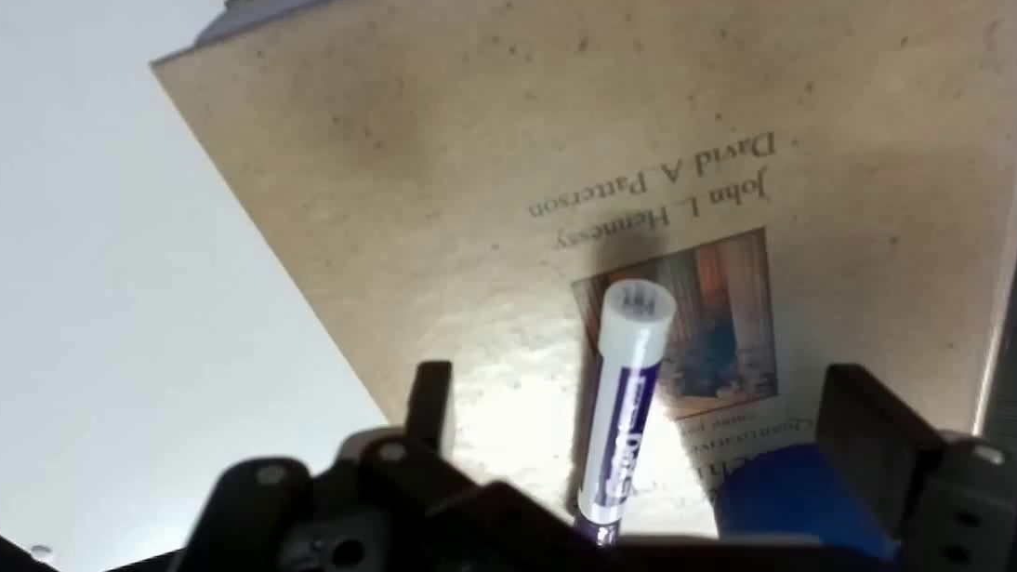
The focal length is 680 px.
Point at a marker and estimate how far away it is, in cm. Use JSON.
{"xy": [637, 303], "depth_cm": 17.7}
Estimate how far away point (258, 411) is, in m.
0.34
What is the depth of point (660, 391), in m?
0.22
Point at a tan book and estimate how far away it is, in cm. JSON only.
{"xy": [495, 142], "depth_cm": 15.7}
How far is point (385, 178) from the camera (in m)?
0.16
